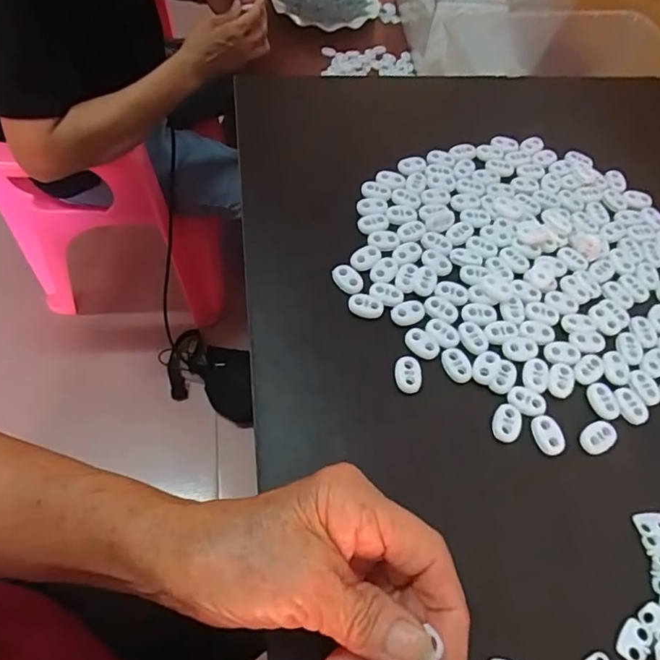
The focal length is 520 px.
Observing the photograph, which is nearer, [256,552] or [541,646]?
[256,552]

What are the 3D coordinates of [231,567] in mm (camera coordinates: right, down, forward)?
(-36, 87, 198)

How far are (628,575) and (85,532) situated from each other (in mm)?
263

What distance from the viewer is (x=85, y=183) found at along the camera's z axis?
859mm

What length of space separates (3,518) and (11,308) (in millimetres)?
1503

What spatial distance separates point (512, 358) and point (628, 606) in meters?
0.138

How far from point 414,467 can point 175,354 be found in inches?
34.90

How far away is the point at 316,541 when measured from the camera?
0.666ft

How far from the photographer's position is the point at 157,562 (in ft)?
0.689

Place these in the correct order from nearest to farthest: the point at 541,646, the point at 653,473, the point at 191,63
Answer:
the point at 541,646 → the point at 653,473 → the point at 191,63

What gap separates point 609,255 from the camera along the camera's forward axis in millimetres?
372

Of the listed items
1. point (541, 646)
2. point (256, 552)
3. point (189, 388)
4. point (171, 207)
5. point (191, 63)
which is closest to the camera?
point (256, 552)

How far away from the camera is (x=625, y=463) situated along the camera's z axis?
0.986 ft

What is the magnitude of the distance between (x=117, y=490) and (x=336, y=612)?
110 millimetres

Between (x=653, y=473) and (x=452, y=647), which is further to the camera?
(x=653, y=473)

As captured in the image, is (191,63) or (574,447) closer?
(574,447)

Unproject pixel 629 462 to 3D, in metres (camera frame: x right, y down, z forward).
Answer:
(0.171, 0.075, 0.301)

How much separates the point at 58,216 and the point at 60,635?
787mm

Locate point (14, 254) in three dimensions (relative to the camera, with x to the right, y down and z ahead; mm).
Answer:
(-938, -226, 1558)

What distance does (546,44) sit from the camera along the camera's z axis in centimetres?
73.7

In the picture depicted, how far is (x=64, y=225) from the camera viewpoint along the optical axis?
96.3 centimetres

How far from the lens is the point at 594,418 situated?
0.311m

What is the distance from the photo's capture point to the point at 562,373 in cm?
32.3
